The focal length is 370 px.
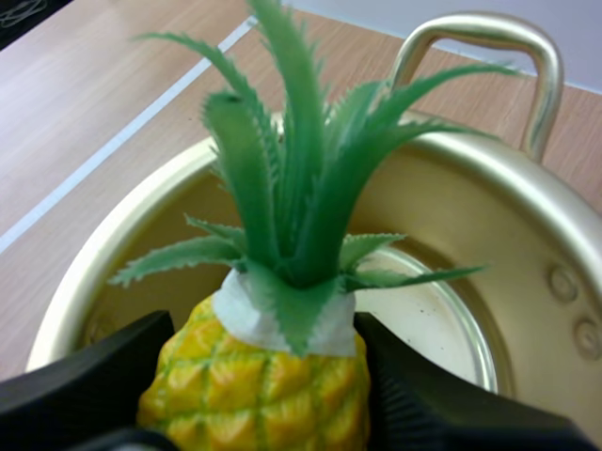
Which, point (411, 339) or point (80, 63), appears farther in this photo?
point (80, 63)

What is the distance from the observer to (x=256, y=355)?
0.08m

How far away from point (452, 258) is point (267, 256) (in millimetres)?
93

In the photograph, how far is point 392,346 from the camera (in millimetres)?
94

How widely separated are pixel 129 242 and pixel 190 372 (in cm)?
6.4

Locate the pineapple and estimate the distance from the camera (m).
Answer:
(268, 399), 0.074 m

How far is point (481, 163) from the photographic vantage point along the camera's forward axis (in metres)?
0.11

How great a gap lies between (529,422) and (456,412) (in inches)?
0.42

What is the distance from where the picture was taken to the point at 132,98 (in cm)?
27.3

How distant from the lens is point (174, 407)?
3.06 inches

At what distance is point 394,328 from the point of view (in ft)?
0.51

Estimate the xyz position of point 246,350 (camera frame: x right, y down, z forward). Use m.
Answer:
(-0.012, 0.026, 0.079)

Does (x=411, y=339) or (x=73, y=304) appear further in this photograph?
(x=411, y=339)

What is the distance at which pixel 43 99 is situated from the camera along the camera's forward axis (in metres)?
0.30

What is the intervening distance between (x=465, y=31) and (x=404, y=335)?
4.49 inches

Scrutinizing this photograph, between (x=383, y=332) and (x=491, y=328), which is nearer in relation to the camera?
(x=383, y=332)

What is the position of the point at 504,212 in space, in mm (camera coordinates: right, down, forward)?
(61, -5, 110)

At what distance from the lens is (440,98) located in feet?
0.71
